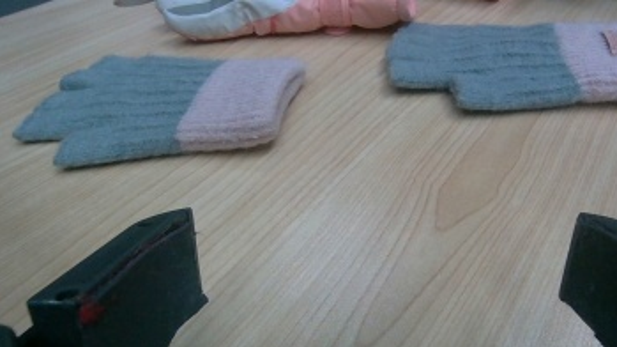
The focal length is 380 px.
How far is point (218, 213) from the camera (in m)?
0.17
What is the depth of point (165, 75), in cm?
23.5
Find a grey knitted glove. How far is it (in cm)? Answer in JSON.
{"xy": [147, 107], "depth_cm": 21.4}
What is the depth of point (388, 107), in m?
0.22
